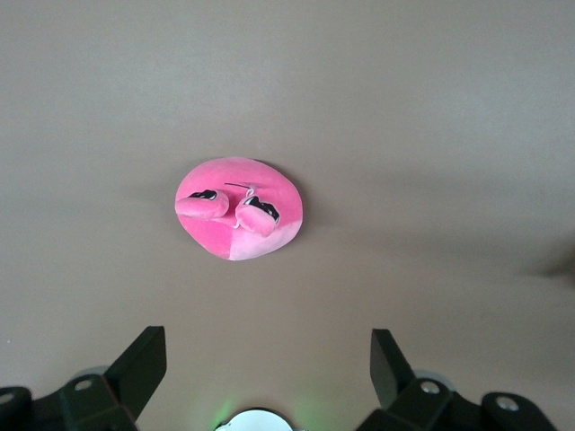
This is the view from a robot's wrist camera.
Query: depth from camera for the spot at pixel (225, 45)
(Unit: millimeters) No need to be exact.
Result: About 515 millimetres.
Query: So how far away from us is the spot at pixel (346, 120) in this picture in millimeters? No need to be exact.
Result: About 531 millimetres.
Query: Find the distance between the spot at pixel (86, 406) and the camera. (Unit: millimeters) No need to be exact.
Result: About 95 millimetres.
Query: The spot at pixel (220, 341): how much farther than the spot at pixel (173, 29) in millimeters? No need to be exact.
Result: About 133 millimetres.
